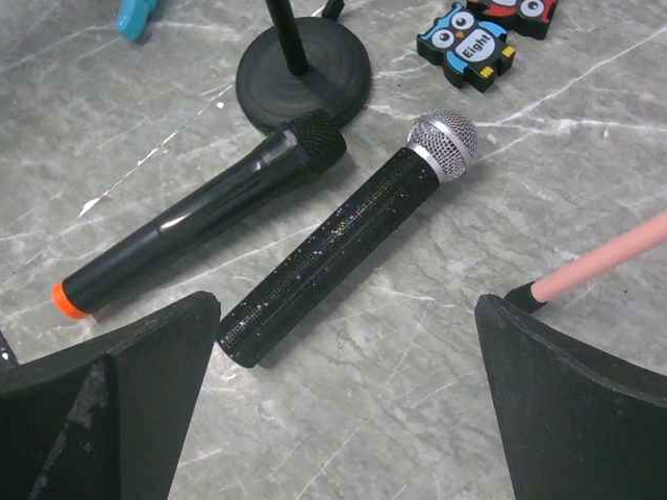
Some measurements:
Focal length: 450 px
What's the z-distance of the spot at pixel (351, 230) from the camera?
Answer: About 305 mm
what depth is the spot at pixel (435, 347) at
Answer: About 309 mm
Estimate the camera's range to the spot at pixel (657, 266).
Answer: About 296 mm
